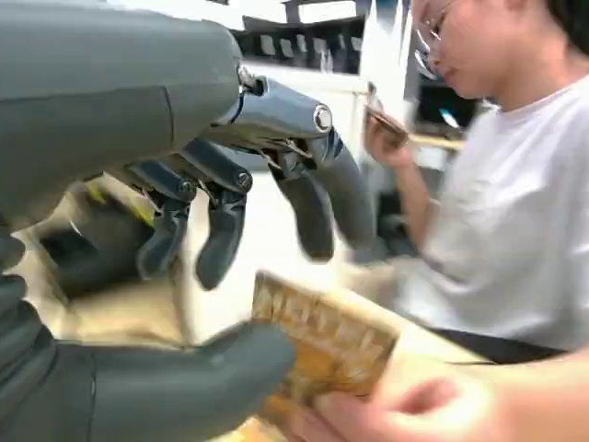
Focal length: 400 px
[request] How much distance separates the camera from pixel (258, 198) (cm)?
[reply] roughly 32.6 cm
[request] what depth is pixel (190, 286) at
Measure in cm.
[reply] roughly 31.2 cm
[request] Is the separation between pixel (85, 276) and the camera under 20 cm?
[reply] no
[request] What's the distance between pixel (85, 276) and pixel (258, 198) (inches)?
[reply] roughly 9.4 in
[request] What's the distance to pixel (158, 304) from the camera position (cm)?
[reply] roughly 41.5 cm
